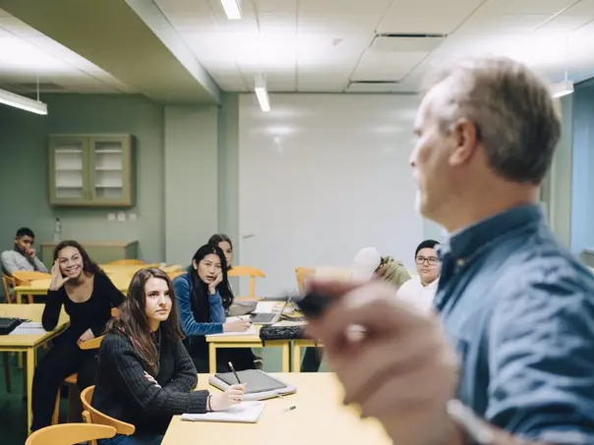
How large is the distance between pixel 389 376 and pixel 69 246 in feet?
12.6

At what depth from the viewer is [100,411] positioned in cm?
240

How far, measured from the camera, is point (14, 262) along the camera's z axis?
5.81 m

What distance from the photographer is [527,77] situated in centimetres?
53

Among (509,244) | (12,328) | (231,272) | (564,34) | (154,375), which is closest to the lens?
(509,244)

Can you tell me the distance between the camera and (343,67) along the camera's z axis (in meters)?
5.79

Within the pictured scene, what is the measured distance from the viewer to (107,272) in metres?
5.67

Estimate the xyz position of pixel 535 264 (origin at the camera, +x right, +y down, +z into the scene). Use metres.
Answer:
(0.21, 0.04, 0.49)

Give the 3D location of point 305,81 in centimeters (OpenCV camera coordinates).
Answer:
(10, -168, 654)

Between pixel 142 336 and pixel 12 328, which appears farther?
pixel 12 328

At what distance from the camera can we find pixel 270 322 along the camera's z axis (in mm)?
3675

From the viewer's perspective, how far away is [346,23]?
4.26 meters

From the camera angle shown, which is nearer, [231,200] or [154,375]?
[154,375]

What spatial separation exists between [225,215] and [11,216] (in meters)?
2.97

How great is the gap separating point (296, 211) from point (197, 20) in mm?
3540

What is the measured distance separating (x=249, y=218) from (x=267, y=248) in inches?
18.1

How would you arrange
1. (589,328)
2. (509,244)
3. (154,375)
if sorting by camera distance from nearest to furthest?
(589,328)
(509,244)
(154,375)

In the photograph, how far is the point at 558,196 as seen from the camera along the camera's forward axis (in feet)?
22.6

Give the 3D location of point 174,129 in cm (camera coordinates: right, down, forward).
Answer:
(-158, -120, 707)

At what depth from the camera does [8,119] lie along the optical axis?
748 centimetres

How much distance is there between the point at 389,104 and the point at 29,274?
4754 millimetres

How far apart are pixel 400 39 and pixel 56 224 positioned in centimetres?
525

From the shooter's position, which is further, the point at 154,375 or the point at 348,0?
the point at 348,0
